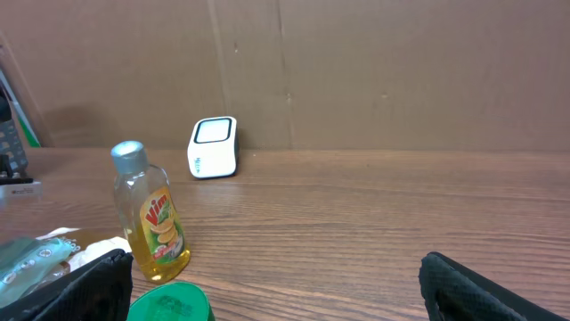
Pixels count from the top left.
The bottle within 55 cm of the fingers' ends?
yep
